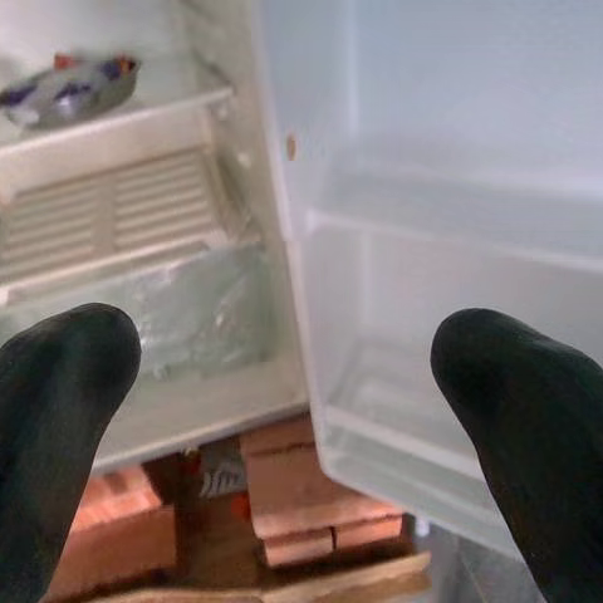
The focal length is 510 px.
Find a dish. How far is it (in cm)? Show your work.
Location: (65, 86)
Opposite edges: (3, 110), (141, 64)
Apparent size = sqrt((141 - 3)^2 + (110 - 64)^2) = 145 px
Physical size ≈ 14.4 cm
Distance = focal length * physical size / apparent size = 510 * 14.4 / 145 = 50.6 cm
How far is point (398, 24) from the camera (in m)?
0.306
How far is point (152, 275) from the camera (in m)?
0.633
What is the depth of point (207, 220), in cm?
63.0
